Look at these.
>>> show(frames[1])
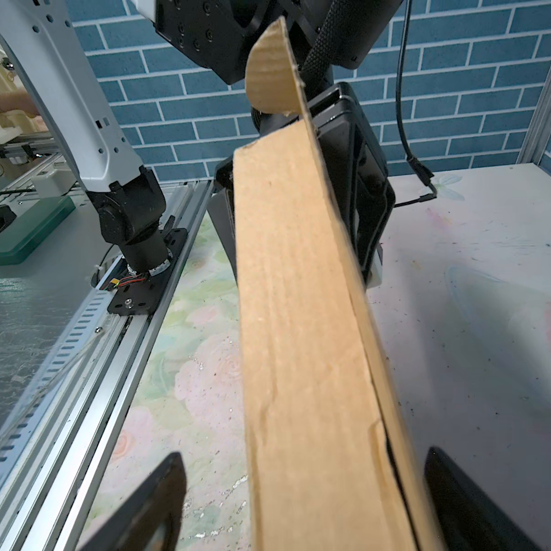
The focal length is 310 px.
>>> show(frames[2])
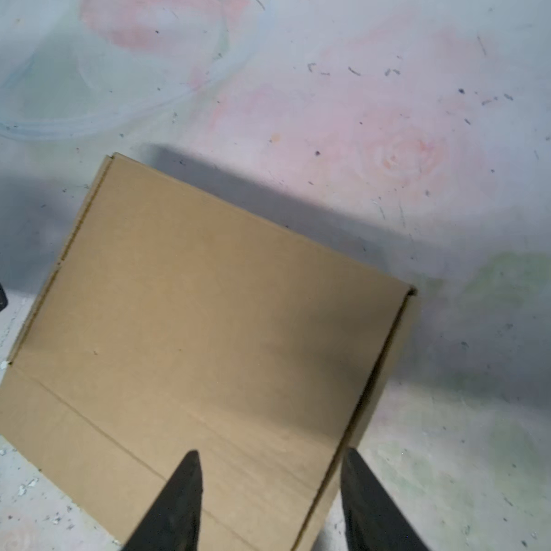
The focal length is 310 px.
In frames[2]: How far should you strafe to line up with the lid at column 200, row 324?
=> left by 3.4 cm
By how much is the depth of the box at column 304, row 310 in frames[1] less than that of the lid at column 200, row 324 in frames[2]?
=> 8.0 cm
